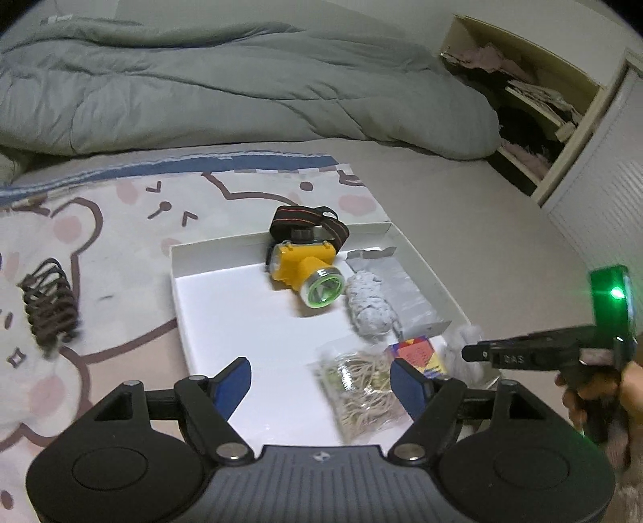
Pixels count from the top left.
The yellow headlamp at [306, 270] and the open shelf at [531, 121]: which is further from the camera? The open shelf
What is the depth value of the white tray at [234, 318] (cm)? 32.5 cm
Is the blanket at [121, 225] or the grey duvet at [241, 89] the nearer one? The blanket
More than 17 cm between the camera and the colourful card box at [418, 354]? Yes
How far does the grey duvet at [241, 89] sit from the colourful card box at [418, 354] (cm)? 63.6 cm
How far into the scene is the silver pouch at [406, 286], counting from the camera (cm)? 40.5 cm
is pixel [487, 64] further away than 40 cm from cam Yes
Tell me how far it is between the silver pouch at [406, 286] and the blanket at [121, 225]. (in cm) 40.4 cm
